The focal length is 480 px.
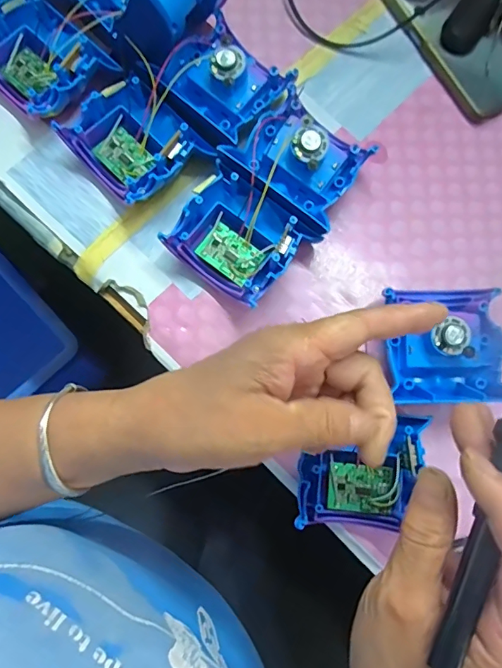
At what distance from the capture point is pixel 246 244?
13.55 inches

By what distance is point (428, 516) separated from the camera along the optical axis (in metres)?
0.22

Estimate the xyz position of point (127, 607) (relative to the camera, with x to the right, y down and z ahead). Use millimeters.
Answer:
(-66, 145, 252)

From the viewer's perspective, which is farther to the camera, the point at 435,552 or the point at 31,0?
the point at 31,0

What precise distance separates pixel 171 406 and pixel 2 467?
0.11 m

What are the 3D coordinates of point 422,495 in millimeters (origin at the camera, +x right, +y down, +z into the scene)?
(80, 76, 222)

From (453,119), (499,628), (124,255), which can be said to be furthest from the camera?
(453,119)

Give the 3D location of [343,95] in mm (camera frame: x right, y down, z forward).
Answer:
(77, -200, 397)

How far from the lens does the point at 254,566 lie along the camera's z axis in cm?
43.0

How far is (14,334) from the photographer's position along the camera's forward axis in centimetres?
100.0

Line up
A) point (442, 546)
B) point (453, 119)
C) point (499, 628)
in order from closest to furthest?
point (499, 628) < point (442, 546) < point (453, 119)

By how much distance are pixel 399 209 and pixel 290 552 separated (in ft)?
1.03

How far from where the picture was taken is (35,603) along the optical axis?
0.22 meters

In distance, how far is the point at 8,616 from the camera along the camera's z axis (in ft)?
0.67

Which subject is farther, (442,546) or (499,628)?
(442,546)

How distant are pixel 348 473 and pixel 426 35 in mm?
365

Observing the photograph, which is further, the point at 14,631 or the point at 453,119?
the point at 453,119

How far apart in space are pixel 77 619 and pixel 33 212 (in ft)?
0.92

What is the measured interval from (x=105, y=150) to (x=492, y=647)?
0.37m

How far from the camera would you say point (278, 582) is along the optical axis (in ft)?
1.39

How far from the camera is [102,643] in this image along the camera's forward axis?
0.22m

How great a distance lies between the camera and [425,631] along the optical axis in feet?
0.68

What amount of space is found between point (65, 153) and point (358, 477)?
0.32m
